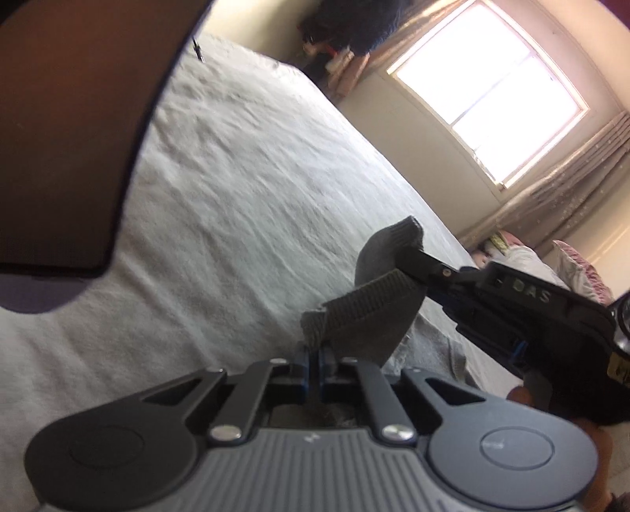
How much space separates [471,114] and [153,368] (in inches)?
105.84

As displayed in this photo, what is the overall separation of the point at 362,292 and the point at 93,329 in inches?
5.19

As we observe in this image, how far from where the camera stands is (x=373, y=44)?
1589 millimetres

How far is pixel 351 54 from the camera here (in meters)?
1.75

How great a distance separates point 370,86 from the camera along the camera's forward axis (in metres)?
2.01

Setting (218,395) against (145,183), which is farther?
(145,183)

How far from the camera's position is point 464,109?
191.9cm

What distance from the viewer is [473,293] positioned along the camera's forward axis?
138 mm

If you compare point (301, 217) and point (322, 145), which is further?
point (322, 145)

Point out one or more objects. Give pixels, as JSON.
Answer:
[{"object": "phone", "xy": [71, 130]}, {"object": "window", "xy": [491, 91]}]

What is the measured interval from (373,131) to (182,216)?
7.726 ft

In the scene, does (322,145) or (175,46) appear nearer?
(175,46)

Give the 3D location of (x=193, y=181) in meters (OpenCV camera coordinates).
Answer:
(-0.090, -0.073, 0.204)

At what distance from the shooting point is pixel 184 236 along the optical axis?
0.17 m

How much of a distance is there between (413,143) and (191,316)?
94.36 inches

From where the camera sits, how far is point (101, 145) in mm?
65

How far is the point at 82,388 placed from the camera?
0.08 metres

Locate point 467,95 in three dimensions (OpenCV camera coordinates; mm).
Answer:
(1307, -1524, 1858)
